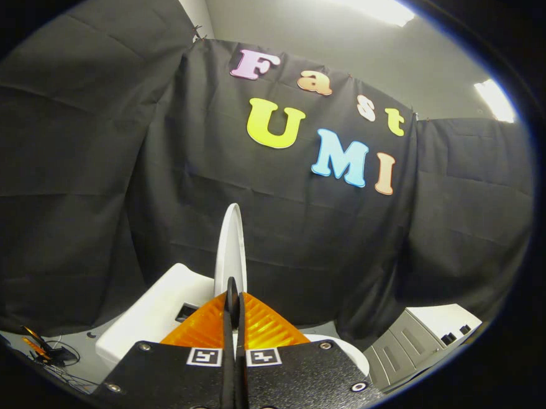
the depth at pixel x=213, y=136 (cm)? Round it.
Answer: 94 centimetres
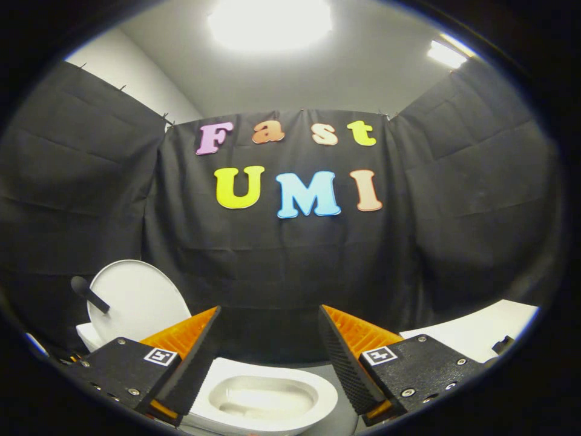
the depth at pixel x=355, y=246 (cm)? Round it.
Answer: 108 centimetres
